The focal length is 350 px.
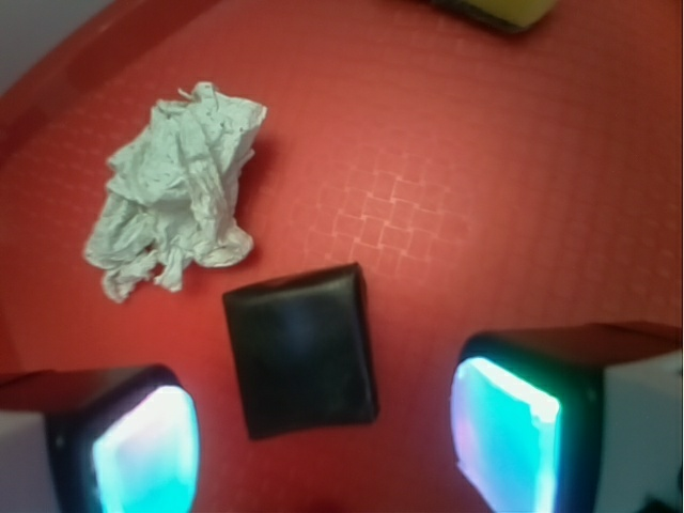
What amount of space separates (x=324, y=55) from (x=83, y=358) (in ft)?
0.510

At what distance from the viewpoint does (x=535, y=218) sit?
0.379ft

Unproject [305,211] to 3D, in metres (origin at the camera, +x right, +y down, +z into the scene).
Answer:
(-0.007, -0.018, 0.128)

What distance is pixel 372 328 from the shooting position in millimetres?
122

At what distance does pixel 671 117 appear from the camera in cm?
10.9

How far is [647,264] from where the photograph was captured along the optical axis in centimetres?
10.9

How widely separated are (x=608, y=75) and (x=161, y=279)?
0.175 m

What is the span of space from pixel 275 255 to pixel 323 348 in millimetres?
40

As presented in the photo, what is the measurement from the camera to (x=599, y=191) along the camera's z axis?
4.42 inches

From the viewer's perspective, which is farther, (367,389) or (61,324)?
(61,324)

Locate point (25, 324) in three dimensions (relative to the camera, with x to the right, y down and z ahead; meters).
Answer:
(-0.134, 0.028, 0.147)

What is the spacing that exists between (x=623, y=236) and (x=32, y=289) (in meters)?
0.234

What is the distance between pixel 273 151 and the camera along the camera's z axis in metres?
0.132

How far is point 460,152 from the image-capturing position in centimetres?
12.1

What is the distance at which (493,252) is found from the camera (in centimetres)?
11.7

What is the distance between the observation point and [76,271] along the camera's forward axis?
0.144m

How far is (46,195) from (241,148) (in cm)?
10.6

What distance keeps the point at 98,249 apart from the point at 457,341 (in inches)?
5.28

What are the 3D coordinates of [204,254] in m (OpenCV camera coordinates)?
(-0.042, -0.002, 0.124)
